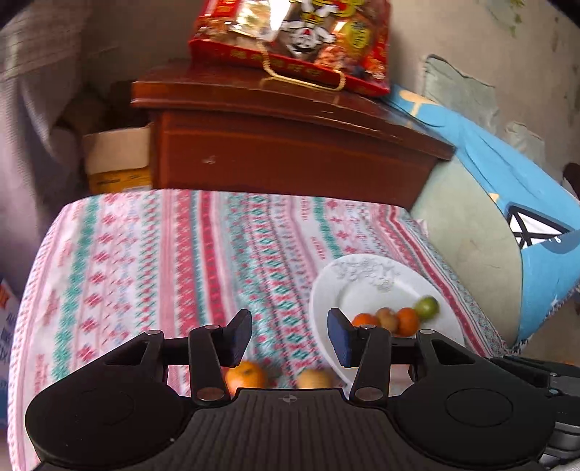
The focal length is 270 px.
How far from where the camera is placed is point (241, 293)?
0.275 m

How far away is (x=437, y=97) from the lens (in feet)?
1.801

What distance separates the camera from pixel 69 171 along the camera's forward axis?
33.8 centimetres

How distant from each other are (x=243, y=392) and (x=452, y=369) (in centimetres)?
5.8

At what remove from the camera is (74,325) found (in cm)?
18.8

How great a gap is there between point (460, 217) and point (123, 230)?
1.732 feet

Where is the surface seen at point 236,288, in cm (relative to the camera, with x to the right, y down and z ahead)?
(-5.8, 4.1, 27.8)

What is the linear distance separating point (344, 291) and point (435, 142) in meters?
0.304

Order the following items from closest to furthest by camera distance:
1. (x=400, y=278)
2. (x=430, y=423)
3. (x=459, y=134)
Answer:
(x=430, y=423)
(x=400, y=278)
(x=459, y=134)

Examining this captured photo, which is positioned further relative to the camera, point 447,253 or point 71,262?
point 447,253

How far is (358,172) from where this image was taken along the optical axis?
403mm

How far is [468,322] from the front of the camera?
0.327 m

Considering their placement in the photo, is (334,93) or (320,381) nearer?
(320,381)

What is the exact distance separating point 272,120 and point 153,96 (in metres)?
0.146

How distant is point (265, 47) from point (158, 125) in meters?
0.275

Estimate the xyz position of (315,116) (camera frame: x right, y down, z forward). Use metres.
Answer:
(0.030, -0.164, 0.302)

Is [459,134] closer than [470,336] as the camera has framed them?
No

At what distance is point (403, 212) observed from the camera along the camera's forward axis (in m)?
0.485

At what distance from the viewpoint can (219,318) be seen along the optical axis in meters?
0.247

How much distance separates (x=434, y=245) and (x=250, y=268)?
0.366 meters

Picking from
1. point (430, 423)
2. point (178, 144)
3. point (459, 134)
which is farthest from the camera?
point (459, 134)

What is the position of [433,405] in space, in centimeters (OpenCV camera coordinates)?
(3.3, 3.7, 4.9)

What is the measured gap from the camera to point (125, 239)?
0.282 metres
